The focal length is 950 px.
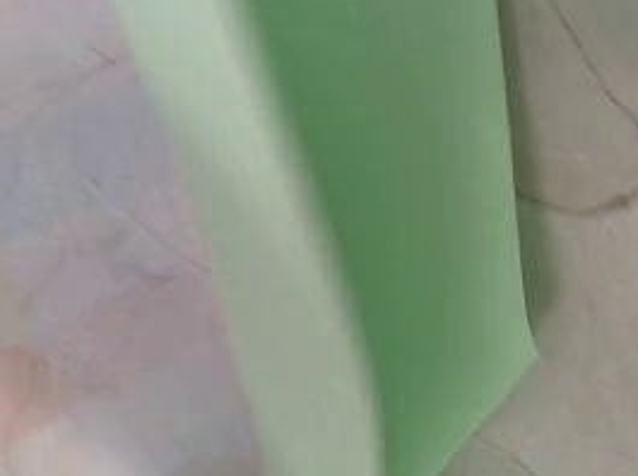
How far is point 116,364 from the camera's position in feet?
0.919

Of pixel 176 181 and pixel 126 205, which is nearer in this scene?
pixel 176 181

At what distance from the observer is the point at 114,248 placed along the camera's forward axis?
0.249 meters

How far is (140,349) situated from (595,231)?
0.162 meters

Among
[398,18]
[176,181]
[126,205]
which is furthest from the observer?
[126,205]

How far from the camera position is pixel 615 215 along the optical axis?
0.125 meters

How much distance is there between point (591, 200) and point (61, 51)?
0.144 m

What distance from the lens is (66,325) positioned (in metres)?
0.298

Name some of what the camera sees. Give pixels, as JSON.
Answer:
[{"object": "sheet", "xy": [333, 44]}]

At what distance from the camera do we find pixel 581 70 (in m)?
0.121

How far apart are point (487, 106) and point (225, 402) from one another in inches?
5.06

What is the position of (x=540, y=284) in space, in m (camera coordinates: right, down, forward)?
(0.033, 0.007, 0.140)

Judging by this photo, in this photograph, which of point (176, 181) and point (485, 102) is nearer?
point (485, 102)

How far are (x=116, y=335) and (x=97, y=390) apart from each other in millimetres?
38

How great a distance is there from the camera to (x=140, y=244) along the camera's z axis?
0.774 feet

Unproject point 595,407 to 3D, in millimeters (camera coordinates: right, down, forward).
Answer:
(42, 26, 142)

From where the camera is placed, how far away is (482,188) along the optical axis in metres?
0.138

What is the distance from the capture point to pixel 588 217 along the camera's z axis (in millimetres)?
129
